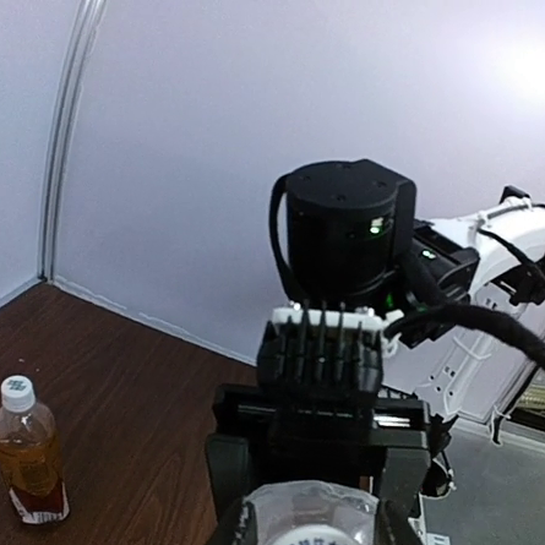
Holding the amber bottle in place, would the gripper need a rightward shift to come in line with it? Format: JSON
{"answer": false}
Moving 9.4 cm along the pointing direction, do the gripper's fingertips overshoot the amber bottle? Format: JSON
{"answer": false}
